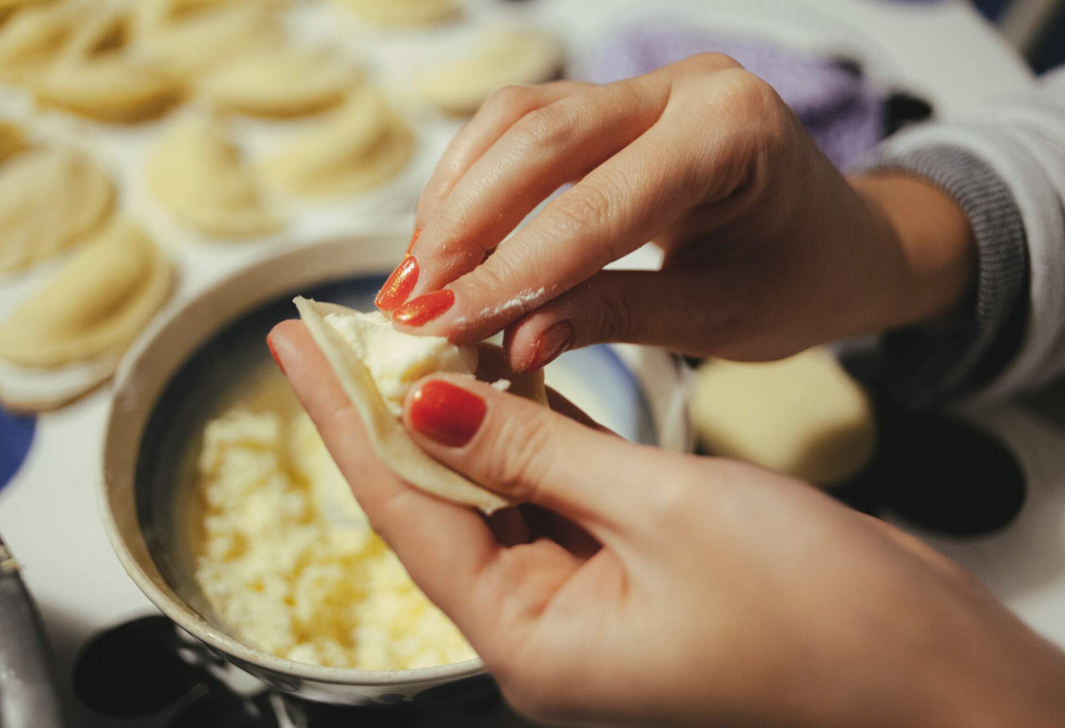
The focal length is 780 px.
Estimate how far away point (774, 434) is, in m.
0.28
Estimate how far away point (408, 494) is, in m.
0.17
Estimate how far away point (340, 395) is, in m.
0.18
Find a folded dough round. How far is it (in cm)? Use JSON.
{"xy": [391, 423], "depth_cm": 17.8}
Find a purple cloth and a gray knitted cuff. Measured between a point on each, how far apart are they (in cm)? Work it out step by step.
Purple cloth: pixel (776, 65), depth: about 36.9 cm
Gray knitted cuff: pixel (993, 293), depth: about 25.9 cm
Difference in the image plane: about 12.4 cm
Depth difference = 36.9 - 25.9 = 11.0 cm
Distance = sqrt(difference in the image plane^2 + depth difference^2) = sqrt(12.4^2 + 11.0^2) = 16.6 cm
